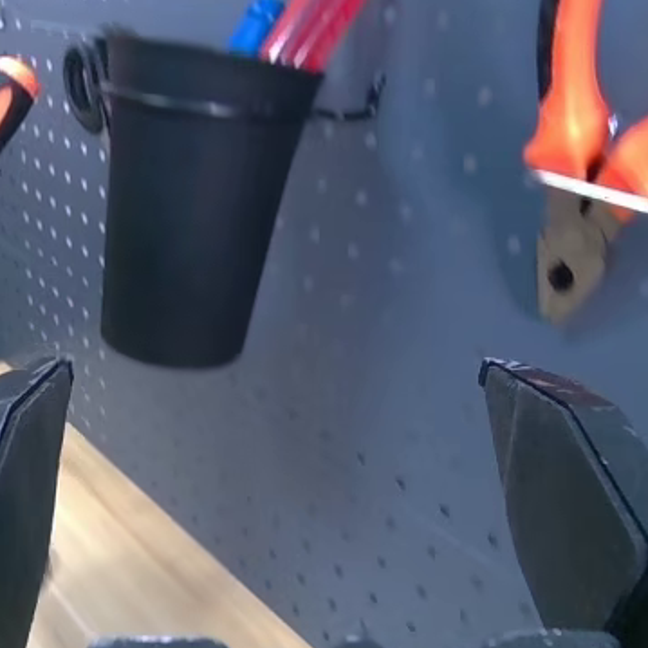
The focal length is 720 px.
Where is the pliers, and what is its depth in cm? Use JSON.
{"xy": [603, 179], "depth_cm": 20.3}
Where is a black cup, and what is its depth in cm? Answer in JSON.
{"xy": [206, 121], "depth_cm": 24.1}
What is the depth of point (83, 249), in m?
0.515
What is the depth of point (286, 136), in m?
0.255
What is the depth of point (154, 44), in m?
0.236
